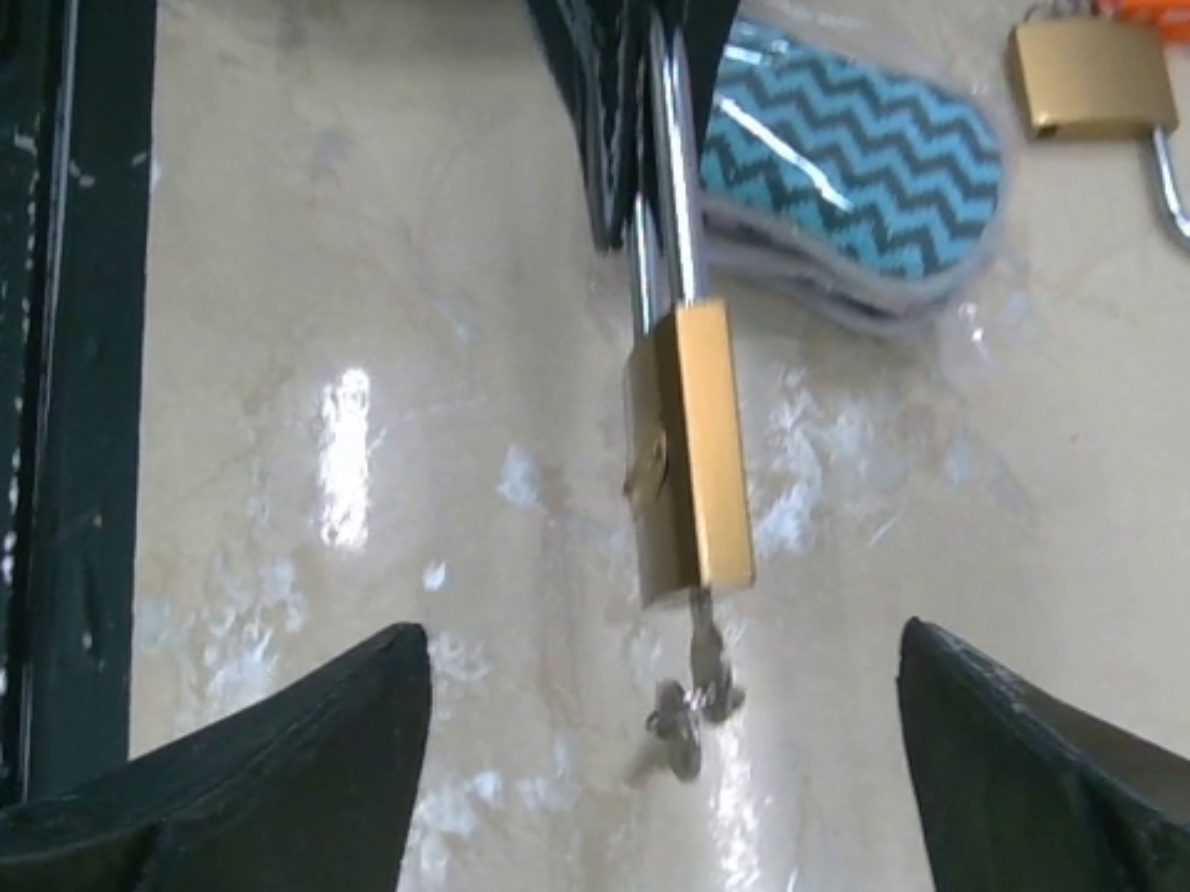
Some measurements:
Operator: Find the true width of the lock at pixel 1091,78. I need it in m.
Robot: around 0.068 meters
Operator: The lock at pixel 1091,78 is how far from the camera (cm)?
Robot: around 41.0 centimeters
